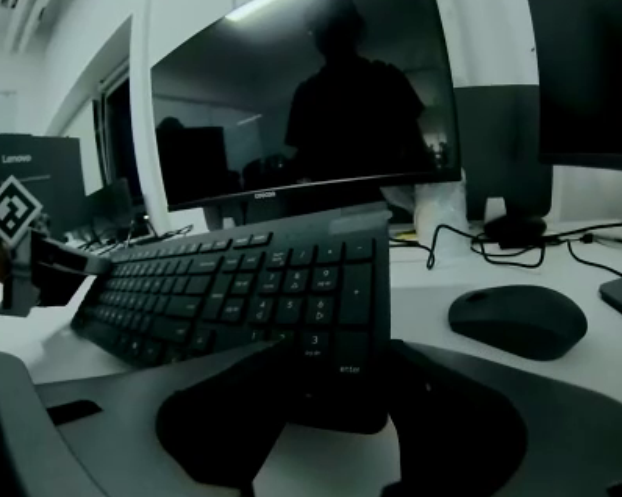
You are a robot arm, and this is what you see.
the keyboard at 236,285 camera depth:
4.9 inches.
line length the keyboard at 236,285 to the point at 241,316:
0.7 inches.
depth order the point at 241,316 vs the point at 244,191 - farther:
The point at 244,191.
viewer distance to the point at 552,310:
4.5 inches.
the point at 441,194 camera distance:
11.4 inches.
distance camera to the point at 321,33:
10.5 inches.
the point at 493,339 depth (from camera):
5.5 inches.
